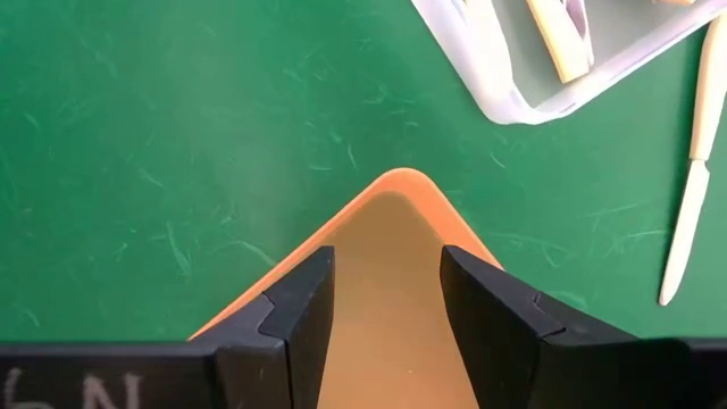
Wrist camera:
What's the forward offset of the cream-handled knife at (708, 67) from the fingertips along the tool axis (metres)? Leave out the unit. 0.178
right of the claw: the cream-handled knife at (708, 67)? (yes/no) yes
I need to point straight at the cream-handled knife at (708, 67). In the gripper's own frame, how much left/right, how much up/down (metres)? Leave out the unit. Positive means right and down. (0.230, -0.055)
